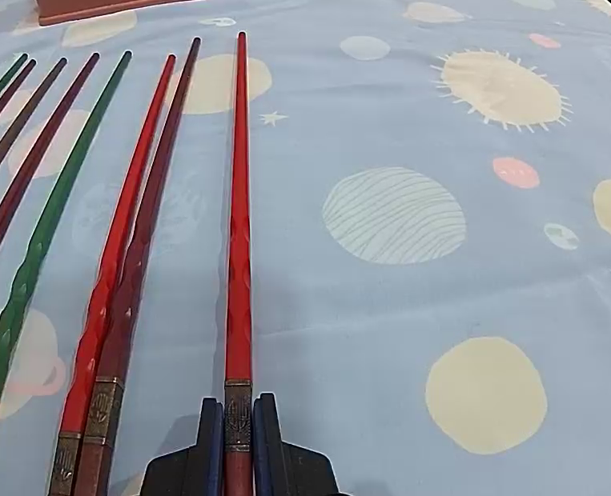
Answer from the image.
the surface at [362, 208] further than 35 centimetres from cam no
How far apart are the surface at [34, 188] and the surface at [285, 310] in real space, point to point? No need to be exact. 12 centimetres
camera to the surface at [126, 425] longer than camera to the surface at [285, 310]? no
